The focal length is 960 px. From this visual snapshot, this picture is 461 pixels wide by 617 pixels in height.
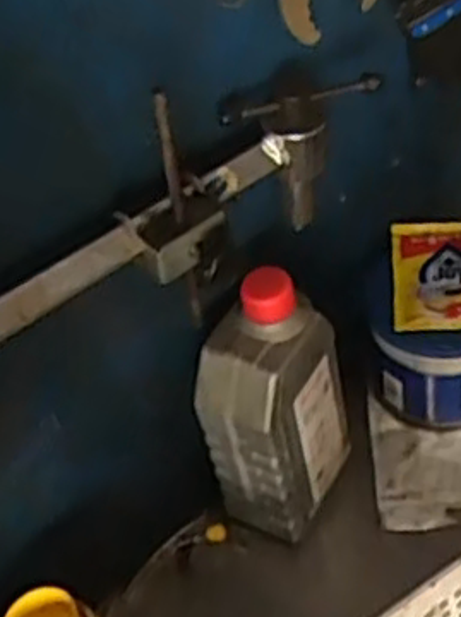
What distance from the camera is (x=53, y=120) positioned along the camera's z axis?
46.7 cm

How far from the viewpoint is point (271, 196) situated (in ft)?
1.85

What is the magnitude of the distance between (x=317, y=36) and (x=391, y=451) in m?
0.30

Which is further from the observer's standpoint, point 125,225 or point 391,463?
point 391,463

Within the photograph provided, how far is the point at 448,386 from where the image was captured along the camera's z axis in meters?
0.65

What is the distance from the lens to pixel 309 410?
58.7 centimetres

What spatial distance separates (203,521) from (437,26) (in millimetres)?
350

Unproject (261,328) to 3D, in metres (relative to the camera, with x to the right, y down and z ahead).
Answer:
(0.018, 0.011, 0.562)

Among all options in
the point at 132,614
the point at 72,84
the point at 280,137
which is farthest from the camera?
the point at 132,614

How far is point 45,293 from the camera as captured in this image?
47.5cm

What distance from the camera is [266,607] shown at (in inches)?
25.44

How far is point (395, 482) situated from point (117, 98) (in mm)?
326

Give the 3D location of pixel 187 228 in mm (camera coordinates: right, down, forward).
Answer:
(-21, -41, 494)

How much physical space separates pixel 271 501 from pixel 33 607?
0.473 feet

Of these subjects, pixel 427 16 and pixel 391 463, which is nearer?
pixel 427 16

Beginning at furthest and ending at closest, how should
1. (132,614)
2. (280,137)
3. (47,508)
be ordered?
(132,614) → (47,508) → (280,137)

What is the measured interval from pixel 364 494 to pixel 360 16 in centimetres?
31.1

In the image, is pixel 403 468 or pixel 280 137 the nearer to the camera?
pixel 280 137

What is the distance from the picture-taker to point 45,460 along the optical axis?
1.865ft

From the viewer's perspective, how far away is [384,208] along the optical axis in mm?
669

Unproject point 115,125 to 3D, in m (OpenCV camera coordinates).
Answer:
(-0.057, -0.091, 0.486)

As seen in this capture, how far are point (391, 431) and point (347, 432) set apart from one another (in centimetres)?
5.3

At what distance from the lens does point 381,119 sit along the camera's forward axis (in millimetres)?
622
